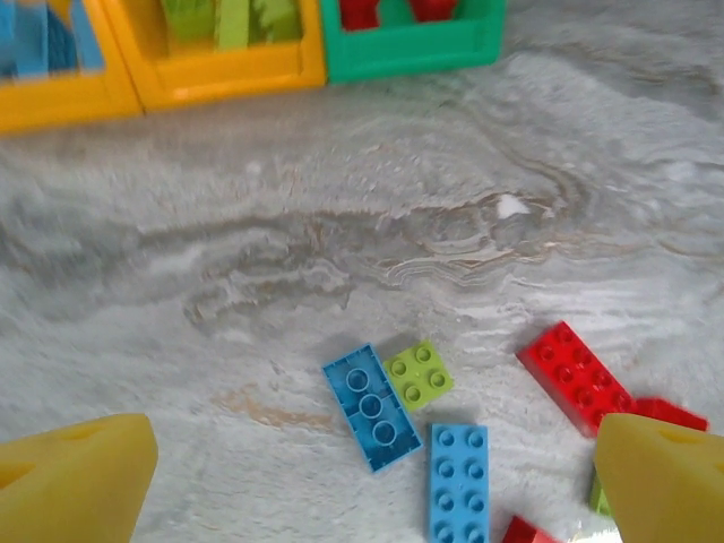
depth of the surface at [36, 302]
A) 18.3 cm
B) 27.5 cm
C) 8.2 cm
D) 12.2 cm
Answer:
B
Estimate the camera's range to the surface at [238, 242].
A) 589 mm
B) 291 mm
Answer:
B
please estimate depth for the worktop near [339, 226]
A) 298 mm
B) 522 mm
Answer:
A
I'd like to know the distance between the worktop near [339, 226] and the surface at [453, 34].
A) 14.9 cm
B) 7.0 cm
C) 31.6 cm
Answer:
A
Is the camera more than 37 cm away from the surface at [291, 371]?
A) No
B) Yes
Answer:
A
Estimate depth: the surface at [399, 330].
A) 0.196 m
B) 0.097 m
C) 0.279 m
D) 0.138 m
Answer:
C
